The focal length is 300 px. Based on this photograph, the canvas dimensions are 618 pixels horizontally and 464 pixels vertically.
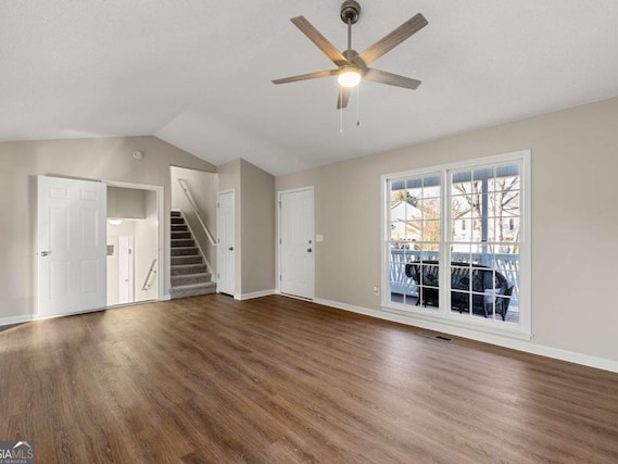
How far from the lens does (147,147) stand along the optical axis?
18.0 ft

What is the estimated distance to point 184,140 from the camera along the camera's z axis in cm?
552

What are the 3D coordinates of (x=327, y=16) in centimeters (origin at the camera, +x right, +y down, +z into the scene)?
(15, -173, 243)

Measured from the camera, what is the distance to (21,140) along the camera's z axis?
14.2 feet

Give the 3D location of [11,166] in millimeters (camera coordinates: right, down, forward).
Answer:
(-4143, -909, 4266)

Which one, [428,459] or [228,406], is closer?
[428,459]

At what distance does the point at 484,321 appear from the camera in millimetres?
3562

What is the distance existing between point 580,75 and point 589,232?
56.5 inches

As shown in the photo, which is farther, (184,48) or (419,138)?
(419,138)

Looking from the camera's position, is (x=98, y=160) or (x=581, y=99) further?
(x=98, y=160)

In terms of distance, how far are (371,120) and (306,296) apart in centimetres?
338

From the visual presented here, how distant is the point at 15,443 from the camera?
1858 millimetres

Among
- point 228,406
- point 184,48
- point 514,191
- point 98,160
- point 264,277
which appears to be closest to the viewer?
point 228,406

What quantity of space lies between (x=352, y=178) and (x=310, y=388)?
3335 mm

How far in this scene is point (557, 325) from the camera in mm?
3064

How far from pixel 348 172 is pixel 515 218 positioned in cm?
248

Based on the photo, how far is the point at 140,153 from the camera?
5388mm

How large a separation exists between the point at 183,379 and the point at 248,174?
160 inches

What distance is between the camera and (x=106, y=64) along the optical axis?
2625mm

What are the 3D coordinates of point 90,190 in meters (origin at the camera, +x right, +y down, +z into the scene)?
(-3.45, -0.65, 4.82)

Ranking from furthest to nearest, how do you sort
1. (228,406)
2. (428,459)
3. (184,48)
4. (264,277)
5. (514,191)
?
(264,277)
(514,191)
(184,48)
(228,406)
(428,459)

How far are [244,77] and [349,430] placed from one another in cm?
345

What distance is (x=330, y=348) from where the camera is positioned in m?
3.37
